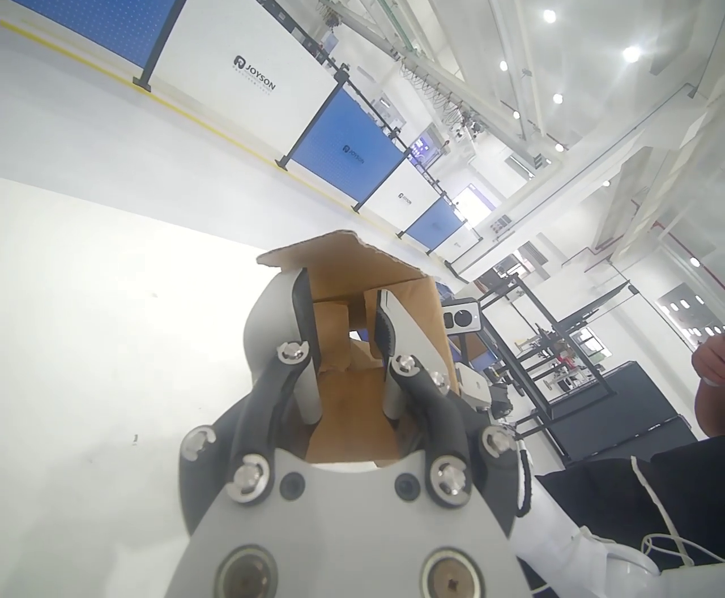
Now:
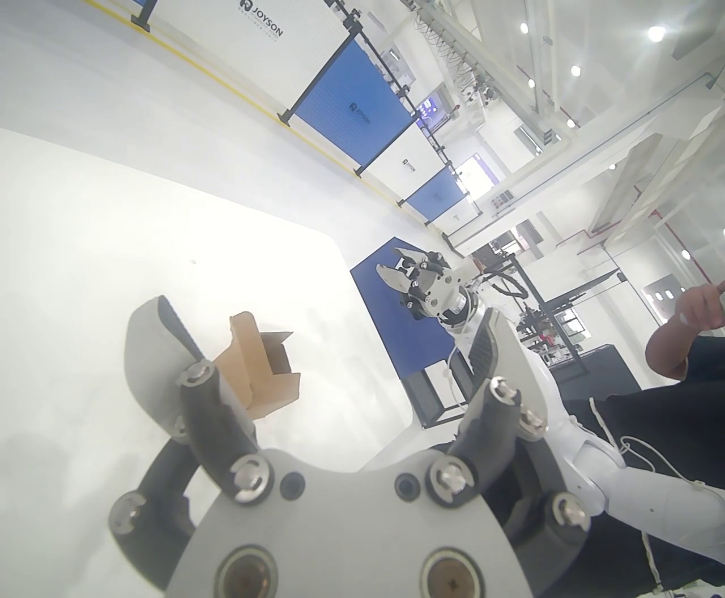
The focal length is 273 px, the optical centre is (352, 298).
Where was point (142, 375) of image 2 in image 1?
moved
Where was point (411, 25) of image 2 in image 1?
[397, 74]
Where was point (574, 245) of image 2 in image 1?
[579, 263]
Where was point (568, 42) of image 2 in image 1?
[547, 72]
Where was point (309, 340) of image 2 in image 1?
hidden
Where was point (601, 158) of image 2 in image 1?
[594, 176]
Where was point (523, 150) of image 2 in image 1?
[515, 176]
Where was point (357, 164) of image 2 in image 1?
[354, 201]
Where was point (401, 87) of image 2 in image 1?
[392, 129]
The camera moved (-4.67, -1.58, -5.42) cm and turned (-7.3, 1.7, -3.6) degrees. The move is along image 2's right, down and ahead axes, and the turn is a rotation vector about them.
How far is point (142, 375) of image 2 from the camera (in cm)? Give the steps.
Match in image 1: it moved, so can't triangulate
Depth by eye ~ 7.3 cm
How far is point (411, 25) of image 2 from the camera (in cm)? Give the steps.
Match in image 1: (397, 74)
Lens distortion: too large to triangulate
Depth by eye ~ 429.3 cm
